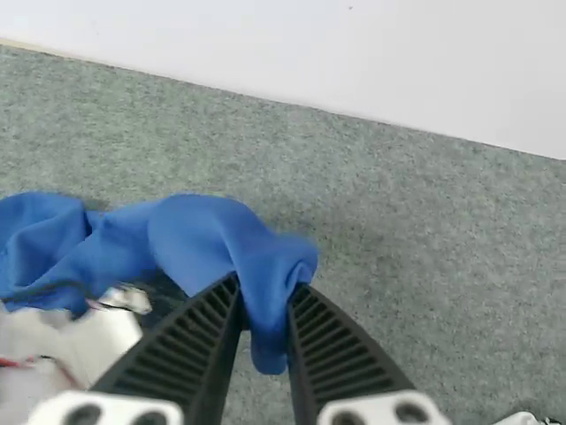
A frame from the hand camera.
Which is the more faraway one, pixel [551, 143] or pixel [193, 165]? Answer in a sentence.
Answer:
The farther one is pixel [551, 143].
How far is pixel [332, 195] located from pixel [193, 165]? (Unit: cm) No need to be exact. Answer in a sentence.
Answer:
It's about 15 cm.
Depth estimate for pixel [332, 195], please. (Unit: cm) No need to be exact. Tell me briefly.
Answer:
About 43 cm from the camera.
At what distance from the camera does pixel [431, 105] appear? (Unit: cm) No need to be exact. Tell me briefly.
Answer:
45 cm.
